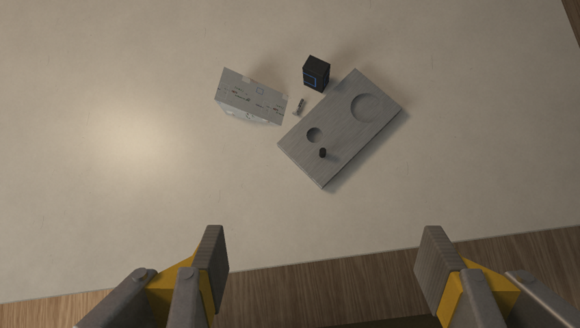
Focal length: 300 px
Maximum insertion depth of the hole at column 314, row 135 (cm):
1.2 centimetres
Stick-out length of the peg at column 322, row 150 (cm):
2.1 centimetres
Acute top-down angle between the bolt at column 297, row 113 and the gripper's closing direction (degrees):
65 degrees
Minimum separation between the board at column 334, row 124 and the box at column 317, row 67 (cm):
1.1 centimetres
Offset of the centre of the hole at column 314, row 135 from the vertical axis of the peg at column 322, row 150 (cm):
2.9 centimetres
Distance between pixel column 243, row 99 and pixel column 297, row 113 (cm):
7.5 centimetres
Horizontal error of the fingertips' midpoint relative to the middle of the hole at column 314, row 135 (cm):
12.8 centimetres
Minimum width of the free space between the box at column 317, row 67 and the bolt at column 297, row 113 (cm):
2.1 centimetres
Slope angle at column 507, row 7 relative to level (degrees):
0 degrees
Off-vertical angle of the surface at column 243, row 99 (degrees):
56 degrees
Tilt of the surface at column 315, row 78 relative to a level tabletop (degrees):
90 degrees
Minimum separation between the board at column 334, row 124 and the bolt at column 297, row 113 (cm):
1.1 centimetres
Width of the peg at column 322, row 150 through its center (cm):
0.9 centimetres
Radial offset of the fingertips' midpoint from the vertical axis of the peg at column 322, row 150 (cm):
10.1 centimetres
